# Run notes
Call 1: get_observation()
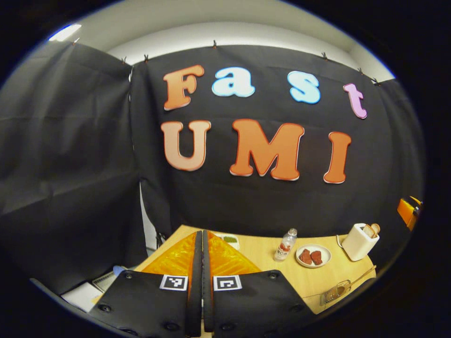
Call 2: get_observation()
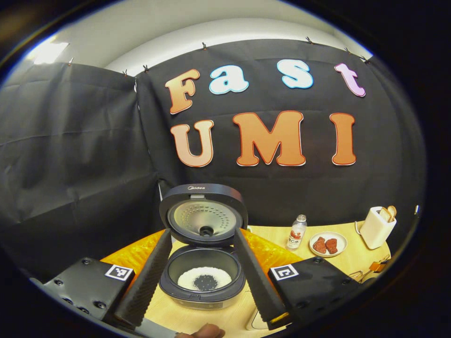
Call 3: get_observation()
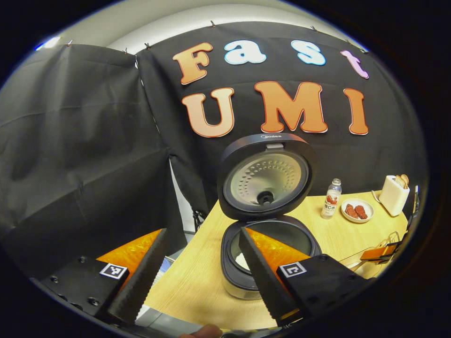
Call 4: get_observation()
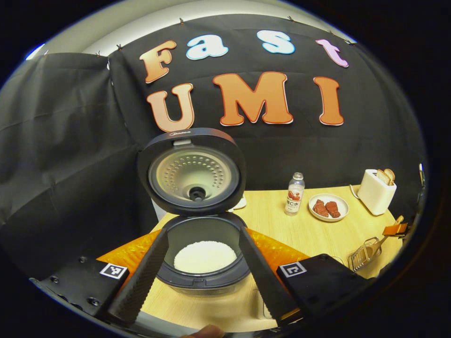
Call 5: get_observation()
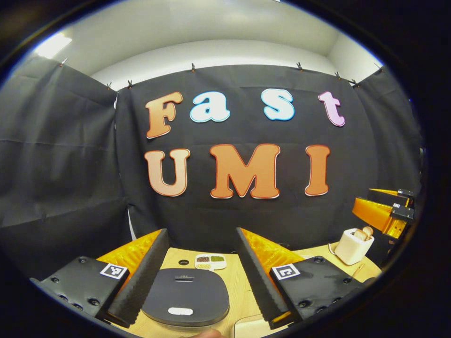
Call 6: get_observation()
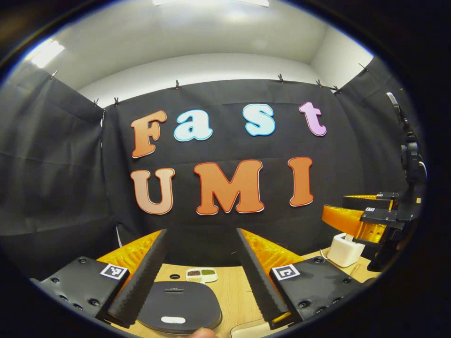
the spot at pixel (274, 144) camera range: 0.819 metres
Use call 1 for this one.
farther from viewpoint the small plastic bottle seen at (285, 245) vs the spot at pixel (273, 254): the spot at pixel (273, 254)
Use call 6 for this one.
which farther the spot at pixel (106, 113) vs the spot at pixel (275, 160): the spot at pixel (106, 113)
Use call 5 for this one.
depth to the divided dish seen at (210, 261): 0.642 metres
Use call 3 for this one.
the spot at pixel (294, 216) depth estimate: 0.608 metres
